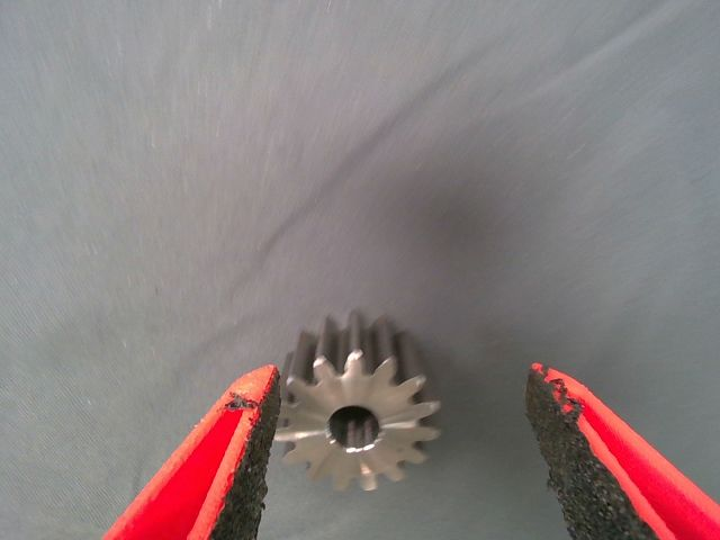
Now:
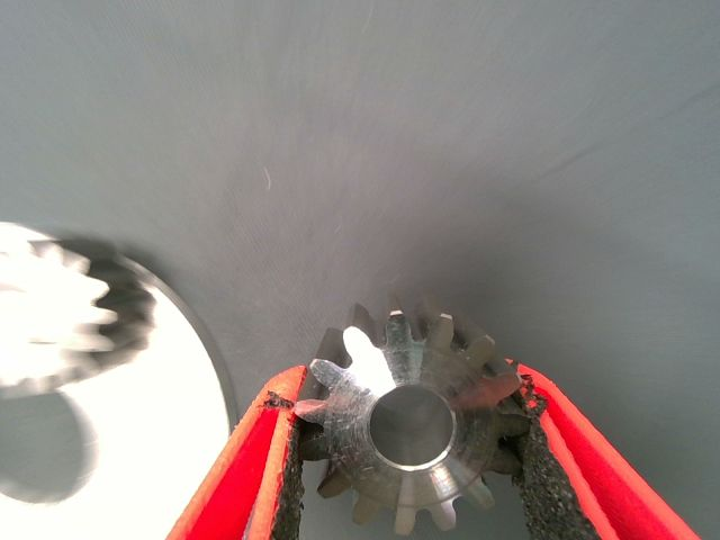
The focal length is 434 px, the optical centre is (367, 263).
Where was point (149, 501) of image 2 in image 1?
out of view
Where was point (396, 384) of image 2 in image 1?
moved
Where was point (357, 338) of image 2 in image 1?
moved
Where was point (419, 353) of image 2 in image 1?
moved
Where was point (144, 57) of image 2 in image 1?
out of view
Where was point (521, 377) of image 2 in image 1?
on the gripper
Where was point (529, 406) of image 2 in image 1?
on the gripper
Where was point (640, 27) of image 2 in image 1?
out of view
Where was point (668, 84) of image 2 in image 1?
out of view
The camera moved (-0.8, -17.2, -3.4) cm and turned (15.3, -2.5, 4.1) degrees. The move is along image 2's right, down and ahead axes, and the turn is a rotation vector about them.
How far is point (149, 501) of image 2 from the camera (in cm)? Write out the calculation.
Match in image 1: out of view, so can't triangulate
Depth by eye ≈ 15.0 cm
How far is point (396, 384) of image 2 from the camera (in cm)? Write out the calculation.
Match in image 1: it moved, so can't triangulate
Depth by eye ≈ 7.5 cm
